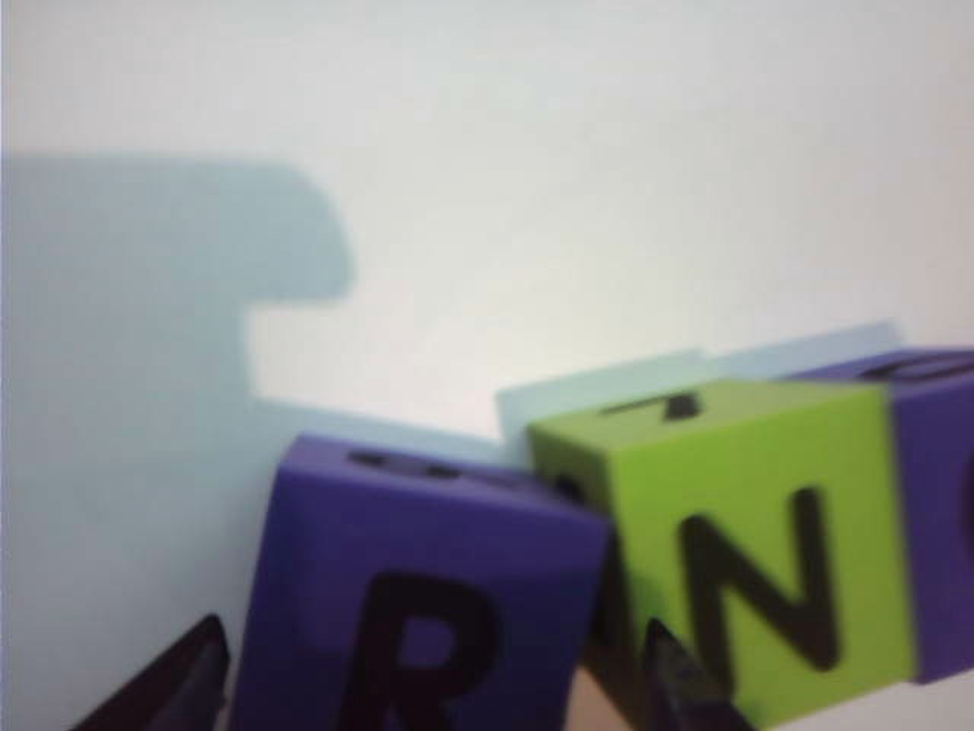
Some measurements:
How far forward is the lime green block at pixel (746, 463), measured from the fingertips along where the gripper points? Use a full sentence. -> Looking down the gripper's axis, the fingertips are behind the lime green block at pixel (746, 463) by 2.3 cm.
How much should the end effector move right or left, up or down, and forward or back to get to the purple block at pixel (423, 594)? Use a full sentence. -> In the tool frame, the purple block at pixel (423, 594) is offset from the fingertips by 0.2 cm to the left, 0.4 cm up and 0.5 cm forward.
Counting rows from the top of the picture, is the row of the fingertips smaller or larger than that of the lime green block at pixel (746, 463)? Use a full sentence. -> The row number is larger for the fingertips.
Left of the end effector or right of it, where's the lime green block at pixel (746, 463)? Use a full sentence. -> To bring the tool in line with the lime green block at pixel (746, 463), nudge it right.
